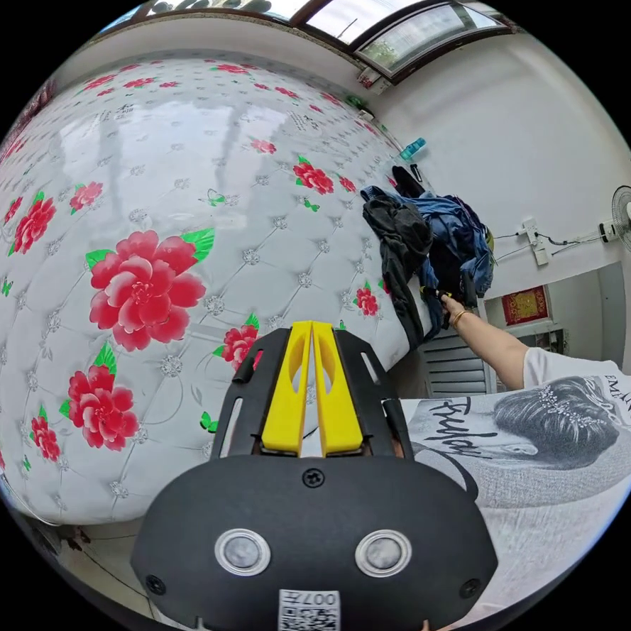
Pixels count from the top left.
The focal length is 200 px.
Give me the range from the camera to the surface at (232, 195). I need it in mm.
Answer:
It's about 326 millimetres away.
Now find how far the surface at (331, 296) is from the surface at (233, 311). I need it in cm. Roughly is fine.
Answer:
Somewhere around 20 centimetres.
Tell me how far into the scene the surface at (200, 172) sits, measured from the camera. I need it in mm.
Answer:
Roughly 296 millimetres.
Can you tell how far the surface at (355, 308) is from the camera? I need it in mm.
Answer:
That's 428 millimetres.
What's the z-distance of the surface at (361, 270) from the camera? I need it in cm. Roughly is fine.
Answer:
47 centimetres from the camera.
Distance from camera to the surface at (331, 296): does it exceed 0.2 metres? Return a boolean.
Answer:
true
